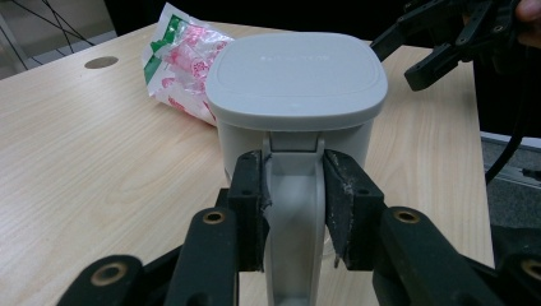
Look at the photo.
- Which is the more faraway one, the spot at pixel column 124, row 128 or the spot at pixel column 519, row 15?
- The spot at pixel column 124, row 128, it's more distant.
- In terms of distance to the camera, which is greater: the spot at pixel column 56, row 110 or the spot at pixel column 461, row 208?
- The spot at pixel column 56, row 110, it's more distant.
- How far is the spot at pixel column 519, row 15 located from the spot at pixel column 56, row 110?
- The distance is about 18.5 inches.
